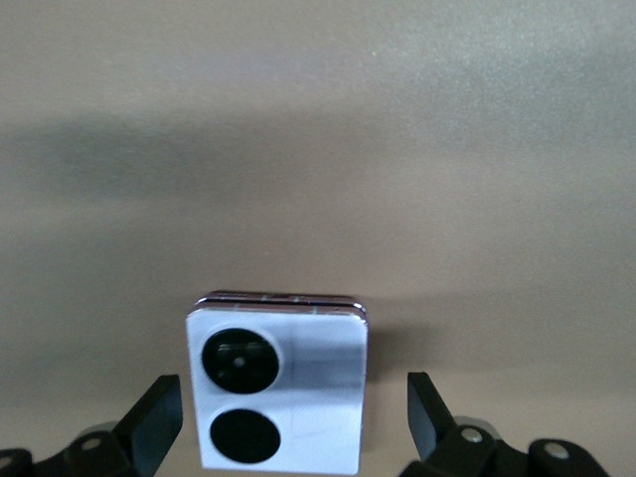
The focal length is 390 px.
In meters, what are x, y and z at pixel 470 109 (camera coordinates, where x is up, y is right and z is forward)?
(0.048, 0.055, 0.140)

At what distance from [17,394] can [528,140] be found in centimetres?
26.0

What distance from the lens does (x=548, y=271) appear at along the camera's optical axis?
15.8cm

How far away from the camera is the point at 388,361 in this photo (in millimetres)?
175

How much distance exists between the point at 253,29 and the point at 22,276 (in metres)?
0.147

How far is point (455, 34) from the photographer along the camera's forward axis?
132 millimetres

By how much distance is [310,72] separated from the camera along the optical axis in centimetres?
13.8

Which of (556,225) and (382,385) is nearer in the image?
(556,225)

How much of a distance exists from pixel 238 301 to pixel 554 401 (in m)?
0.153

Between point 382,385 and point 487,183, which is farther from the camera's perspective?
point 382,385

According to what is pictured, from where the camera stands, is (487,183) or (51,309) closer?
(487,183)

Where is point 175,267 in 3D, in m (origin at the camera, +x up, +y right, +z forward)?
(-0.012, -0.062, 0.165)

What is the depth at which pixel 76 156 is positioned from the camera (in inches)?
5.97

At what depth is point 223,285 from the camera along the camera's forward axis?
0.167 meters

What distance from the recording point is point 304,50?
136mm

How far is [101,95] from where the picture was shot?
14.4cm

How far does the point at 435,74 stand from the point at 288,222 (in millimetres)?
78

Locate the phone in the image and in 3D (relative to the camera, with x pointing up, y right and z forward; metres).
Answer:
[278, 392], at (-0.065, -0.018, 0.163)
